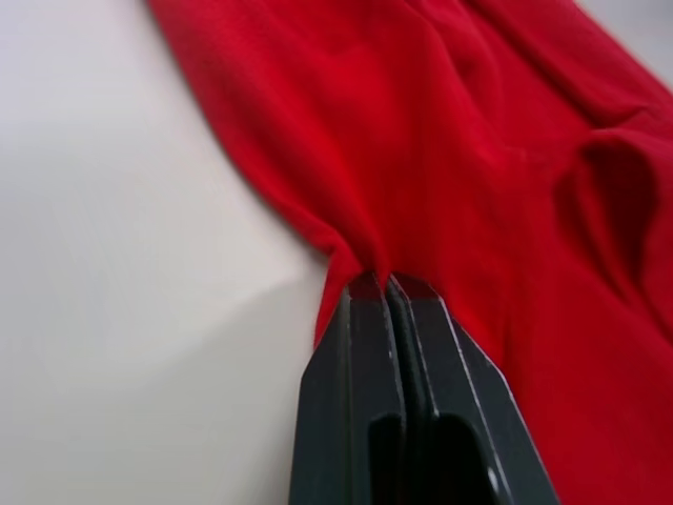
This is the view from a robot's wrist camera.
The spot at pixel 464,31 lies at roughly 5.4 inches from the camera.
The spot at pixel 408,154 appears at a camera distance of 4.3 inches.
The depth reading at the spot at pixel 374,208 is 4.1 inches.
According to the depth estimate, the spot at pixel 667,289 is 4.3 inches from the camera.
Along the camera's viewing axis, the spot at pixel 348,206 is 3.9 inches out.
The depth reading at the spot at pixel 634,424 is 3.7 inches.
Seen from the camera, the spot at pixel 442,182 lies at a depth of 4.0 inches.
